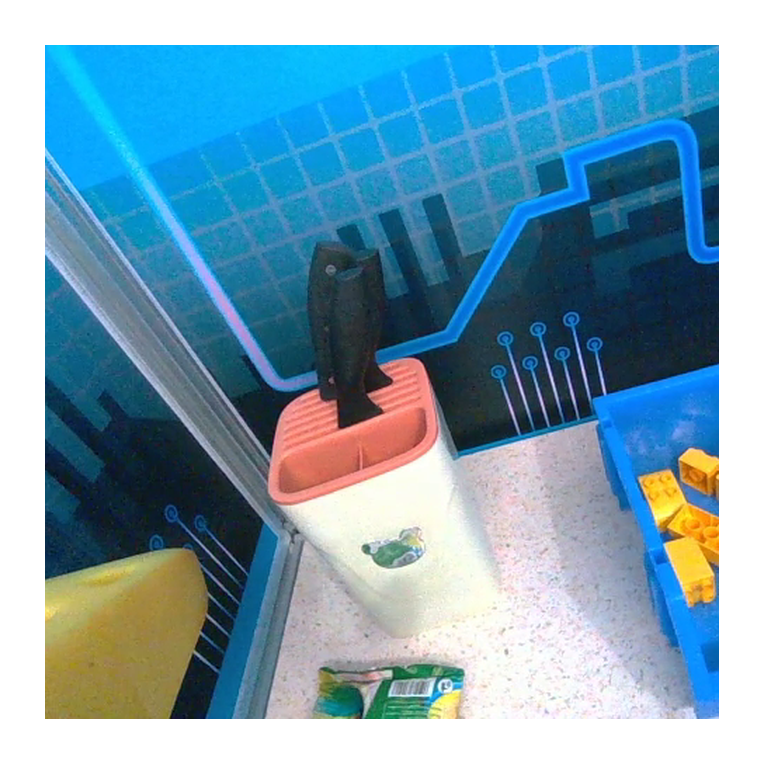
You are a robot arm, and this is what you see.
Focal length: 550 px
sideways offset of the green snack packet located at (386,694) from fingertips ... 6.6cm left
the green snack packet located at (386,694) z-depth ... 43.0cm
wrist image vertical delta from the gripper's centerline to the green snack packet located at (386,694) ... 34.3cm down
